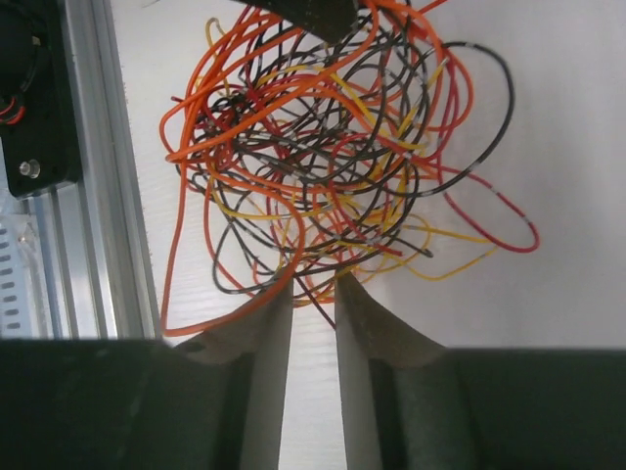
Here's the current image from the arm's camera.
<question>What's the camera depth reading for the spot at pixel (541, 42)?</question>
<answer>From the lens, the spot at pixel (541, 42) is about 169 mm away.</answer>
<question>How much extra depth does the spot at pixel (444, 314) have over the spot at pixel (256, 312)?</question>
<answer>Seen from the camera, the spot at pixel (444, 314) lies further off than the spot at pixel (256, 312) by about 79 mm.</answer>
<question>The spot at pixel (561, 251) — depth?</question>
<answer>The estimated depth of the spot at pixel (561, 251) from the camera is 167 mm.</answer>
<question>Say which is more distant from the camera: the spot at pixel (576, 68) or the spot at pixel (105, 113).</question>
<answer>In terms of distance to the camera, between the spot at pixel (576, 68) and the spot at pixel (105, 113) the larger belongs to the spot at pixel (105, 113).</answer>
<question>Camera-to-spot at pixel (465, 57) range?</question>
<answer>The spot at pixel (465, 57) is at a depth of 180 mm.</answer>
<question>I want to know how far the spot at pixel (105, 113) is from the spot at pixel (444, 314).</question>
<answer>A straight line from the spot at pixel (105, 113) to the spot at pixel (444, 314) would be 259 mm long.</answer>
